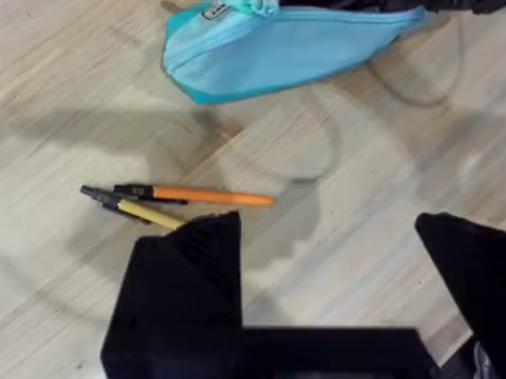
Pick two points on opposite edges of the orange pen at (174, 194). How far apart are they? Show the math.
True size ≈ 14.4 cm
Endpoints: (114, 191), (273, 199)
Size in the image = sqrt((273 - 114)^2 + (199 - 191)^2) = 159 px
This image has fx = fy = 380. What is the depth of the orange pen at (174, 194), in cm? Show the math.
Depth = focal length * true size / size in the image = 380 * 14.4 / 159 = 34.4 cm
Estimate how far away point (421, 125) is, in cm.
41.3
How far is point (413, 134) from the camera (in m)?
0.41
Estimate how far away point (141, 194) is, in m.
0.33
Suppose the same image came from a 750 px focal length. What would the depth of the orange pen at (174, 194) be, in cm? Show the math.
Depth = focal length * true size / size in the image = 750 * 14.4 / 159 = 67.9 cm
